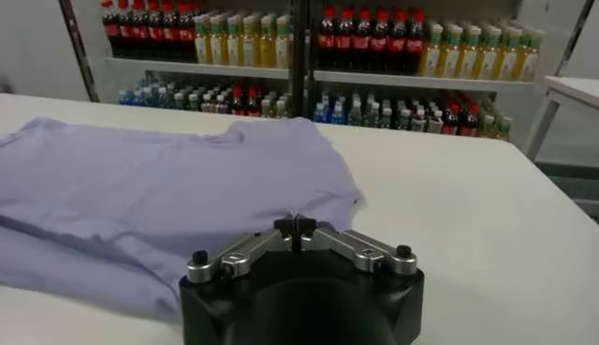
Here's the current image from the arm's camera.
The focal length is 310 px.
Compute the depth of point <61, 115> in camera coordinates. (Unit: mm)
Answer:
About 607mm.
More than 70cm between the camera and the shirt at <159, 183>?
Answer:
no
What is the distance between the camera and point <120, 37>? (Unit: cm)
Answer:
That's 140.3cm.
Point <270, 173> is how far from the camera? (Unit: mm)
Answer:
It's 436mm away.
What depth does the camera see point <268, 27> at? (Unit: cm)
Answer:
Its depth is about 130.9cm.
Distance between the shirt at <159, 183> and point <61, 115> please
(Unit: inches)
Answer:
Around 14.6in.
